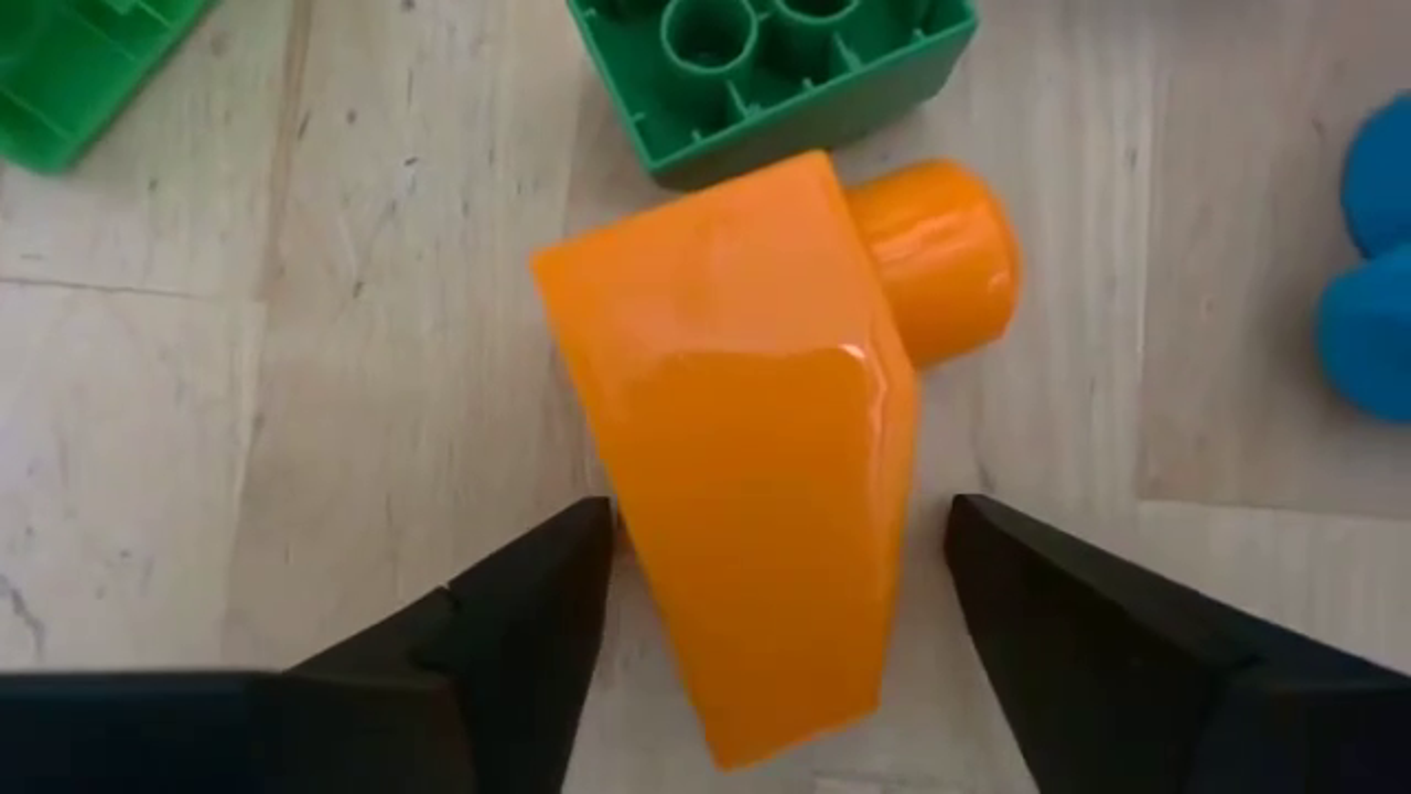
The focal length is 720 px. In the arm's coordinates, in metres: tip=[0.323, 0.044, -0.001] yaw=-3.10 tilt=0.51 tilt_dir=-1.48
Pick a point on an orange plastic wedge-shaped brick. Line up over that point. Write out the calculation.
Orange plastic wedge-shaped brick: pixel (761, 431)
Where the gripper would land: (778, 522)
Error right in the image ≈ -0.004 m
Error up in the image ≈ 0.011 m
Image right, in the arm's axes = (cos(yaw), sin(yaw)) = (cos(-3.10), sin(-3.10)) = (-0.999, -0.042)
Image up, in the arm's axes = (-sin(yaw), cos(yaw)) = (0.042, -0.999)
Move = error right * image right + error up * image up = -0.004 * (-0.999, -0.042) + 0.011 * (0.042, -0.999) = (0.004, -0.011) m
New position = tip + move = (0.323, 0.044) + (0.004, -0.011) = (0.327, 0.033) m
Length of the move = sqrt(0.004^2 + (-0.011)^2) = 0.012 m
Lined up to begin with (within 0.02 m)? 0.012 < 0.02, so yes
